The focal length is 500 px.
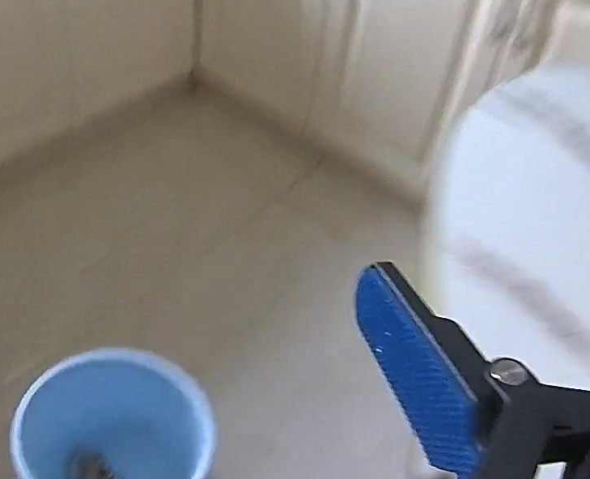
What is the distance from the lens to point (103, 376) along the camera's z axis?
595 millimetres

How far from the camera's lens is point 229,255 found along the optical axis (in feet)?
3.437

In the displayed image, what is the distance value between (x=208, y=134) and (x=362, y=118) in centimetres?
41.6

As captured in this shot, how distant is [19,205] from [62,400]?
1.990 ft

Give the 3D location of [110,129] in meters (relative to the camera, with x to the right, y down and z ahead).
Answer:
(-0.478, -0.284, 1.216)

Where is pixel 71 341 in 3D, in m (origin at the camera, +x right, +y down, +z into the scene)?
(-0.393, 0.201, 0.845)

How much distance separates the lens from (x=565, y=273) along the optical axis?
228 mm

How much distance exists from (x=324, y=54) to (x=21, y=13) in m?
0.668

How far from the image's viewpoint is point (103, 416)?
2.112 feet

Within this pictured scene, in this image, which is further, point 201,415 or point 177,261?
point 177,261

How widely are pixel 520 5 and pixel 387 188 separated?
571 millimetres

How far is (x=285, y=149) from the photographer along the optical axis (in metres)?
1.291

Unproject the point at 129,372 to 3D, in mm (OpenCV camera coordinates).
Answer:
(-197, 175, 598)

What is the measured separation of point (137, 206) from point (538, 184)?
37.48 inches

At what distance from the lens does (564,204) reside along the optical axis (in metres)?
0.263

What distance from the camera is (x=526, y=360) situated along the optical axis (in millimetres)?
193

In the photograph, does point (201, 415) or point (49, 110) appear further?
point (49, 110)

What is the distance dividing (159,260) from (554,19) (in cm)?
88.8

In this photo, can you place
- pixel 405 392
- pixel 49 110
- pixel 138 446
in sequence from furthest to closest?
1. pixel 49 110
2. pixel 138 446
3. pixel 405 392

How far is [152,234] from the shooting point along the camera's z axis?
3.425ft

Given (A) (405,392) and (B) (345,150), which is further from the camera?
(B) (345,150)

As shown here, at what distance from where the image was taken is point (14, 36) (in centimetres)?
82.9

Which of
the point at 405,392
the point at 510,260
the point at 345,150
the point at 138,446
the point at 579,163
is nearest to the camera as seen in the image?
the point at 405,392
